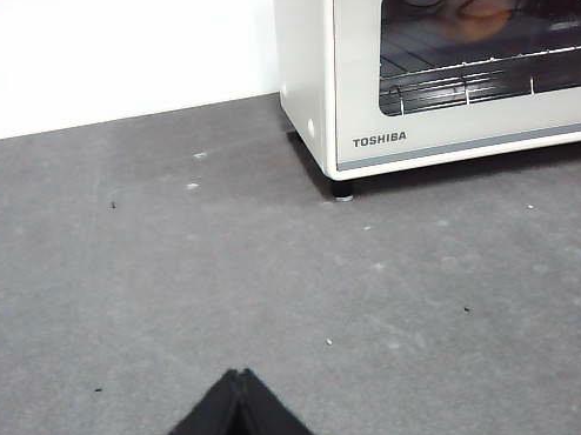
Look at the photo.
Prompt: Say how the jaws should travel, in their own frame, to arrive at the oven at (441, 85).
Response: Right: 14.7 cm, up: 6.7 cm, forward: 31.1 cm.

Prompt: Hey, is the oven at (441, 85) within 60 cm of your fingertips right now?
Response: Yes.

